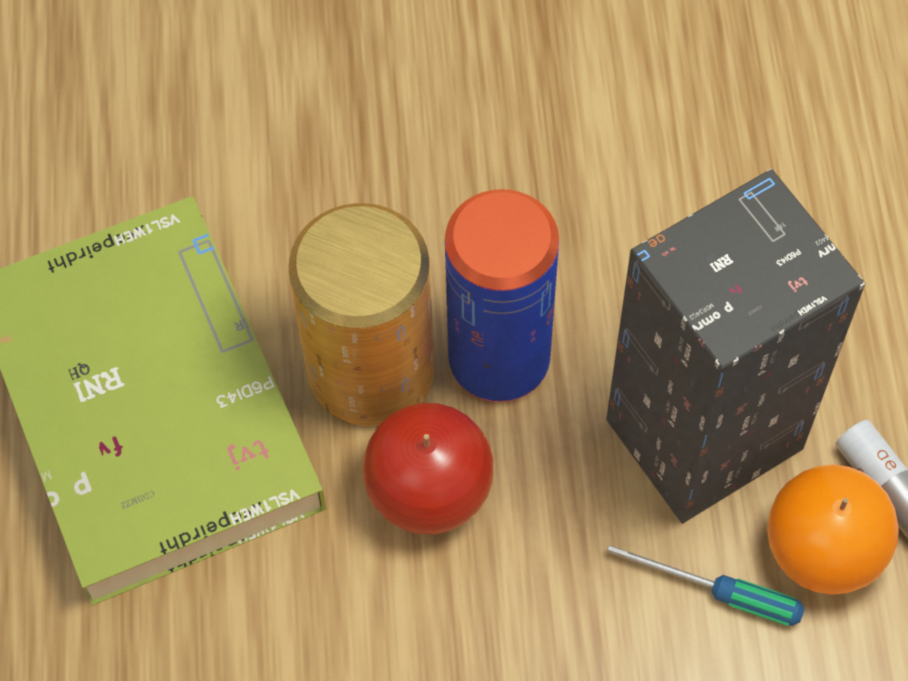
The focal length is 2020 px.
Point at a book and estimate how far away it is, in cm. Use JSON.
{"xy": [148, 401], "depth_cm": 101.3}
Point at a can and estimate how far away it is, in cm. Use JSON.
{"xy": [500, 293], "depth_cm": 92.6}
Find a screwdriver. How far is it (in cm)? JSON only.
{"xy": [734, 592], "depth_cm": 98.1}
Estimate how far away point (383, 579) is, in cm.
99.9
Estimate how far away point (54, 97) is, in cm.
112.4
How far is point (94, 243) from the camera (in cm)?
105.3
